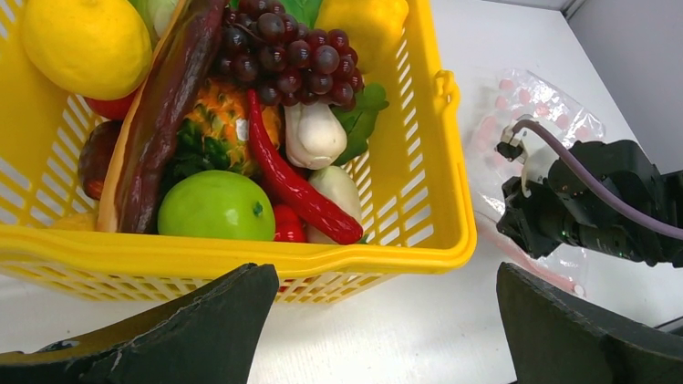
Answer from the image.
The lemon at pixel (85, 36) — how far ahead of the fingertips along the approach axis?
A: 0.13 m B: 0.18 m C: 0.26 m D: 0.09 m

B

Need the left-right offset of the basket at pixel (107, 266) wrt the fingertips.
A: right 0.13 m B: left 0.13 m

B

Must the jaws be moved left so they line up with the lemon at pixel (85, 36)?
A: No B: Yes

B

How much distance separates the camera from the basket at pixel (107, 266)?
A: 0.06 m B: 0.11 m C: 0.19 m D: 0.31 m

C

